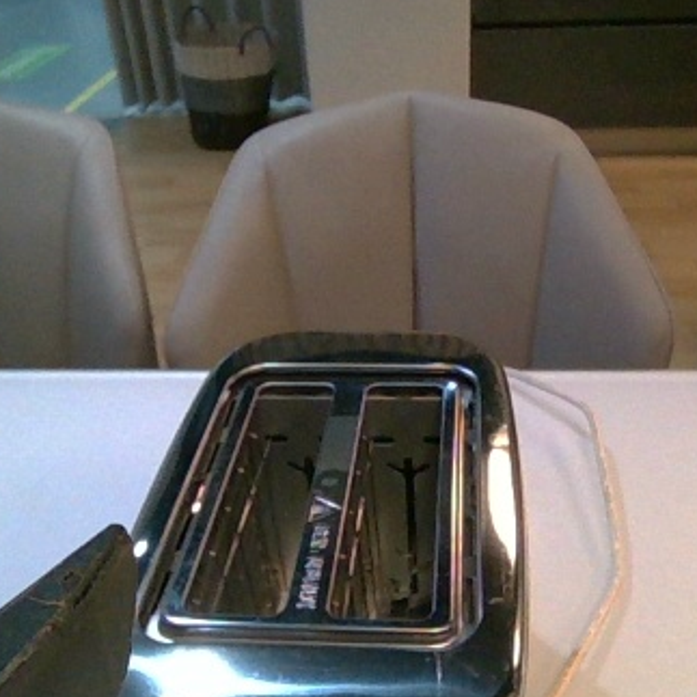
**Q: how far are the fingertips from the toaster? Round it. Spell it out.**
nineteen centimetres

